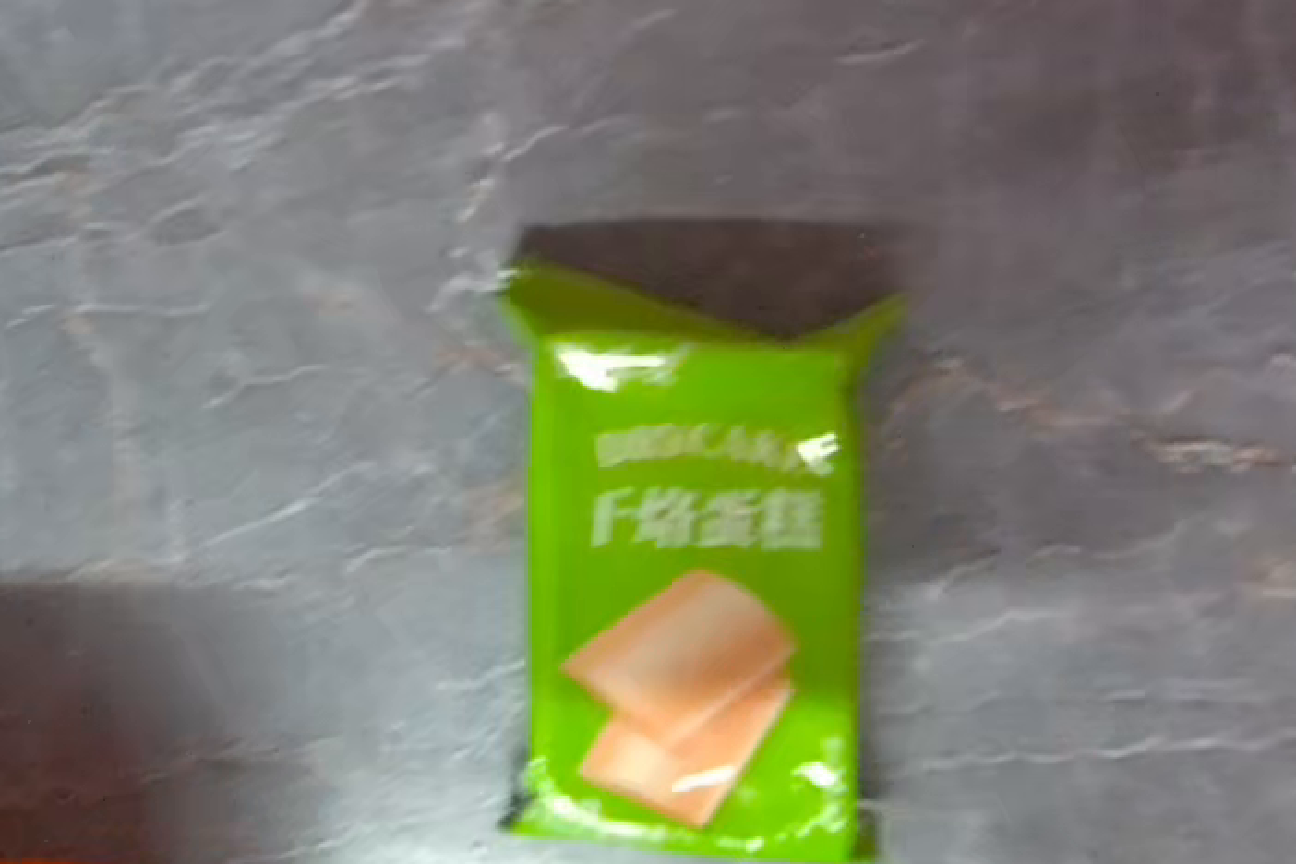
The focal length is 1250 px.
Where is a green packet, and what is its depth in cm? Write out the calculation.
Position in the image: (698, 445)
Opposite edges: (673, 850), (700, 317)
Size in the image = √((700 − 673)² + (850 − 317)²) = 534 px
Real size ≈ 6.7 cm
Depth = focal length × real size / size in the image = 1250 × 6.7 / 534 = 15.7 cm
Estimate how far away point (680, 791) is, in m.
0.166
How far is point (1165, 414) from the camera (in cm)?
16.5
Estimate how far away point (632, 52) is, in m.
0.161
